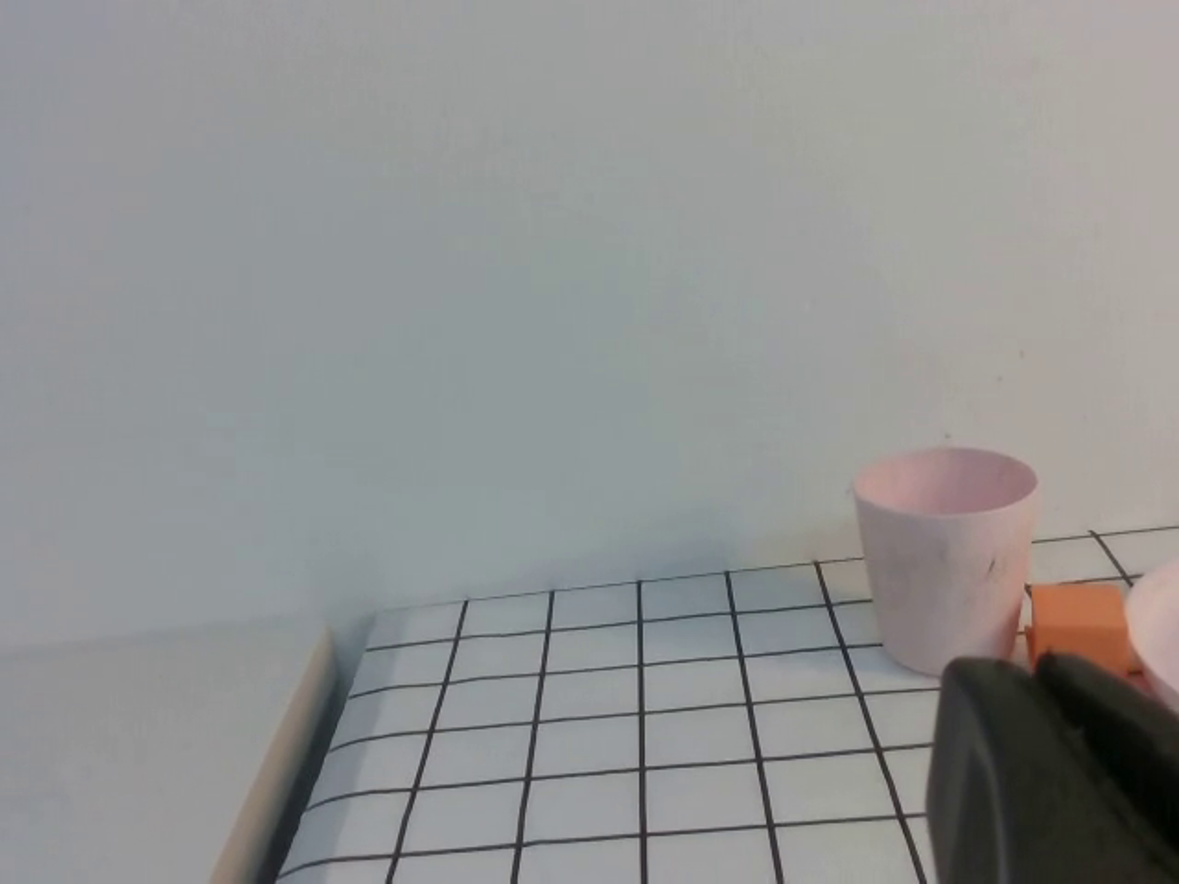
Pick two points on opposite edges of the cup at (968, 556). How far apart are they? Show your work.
Real size ≈ 6.9 cm
Edges: (868, 572), (1028, 547)
Size in pixels = √((1028 - 868)² + (572 - 547)²) = 162 px
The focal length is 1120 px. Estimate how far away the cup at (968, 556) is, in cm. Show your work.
Distance = focal length × real size / size in pixels = 1120 × 6.9 / 162 = 47.7 cm
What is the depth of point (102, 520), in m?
0.640
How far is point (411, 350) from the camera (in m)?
0.597
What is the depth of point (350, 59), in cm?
53.9
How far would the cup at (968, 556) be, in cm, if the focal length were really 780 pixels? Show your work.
Distance = focal length × real size / size in pixels = 780 × 6.9 / 162 = 33.2 cm
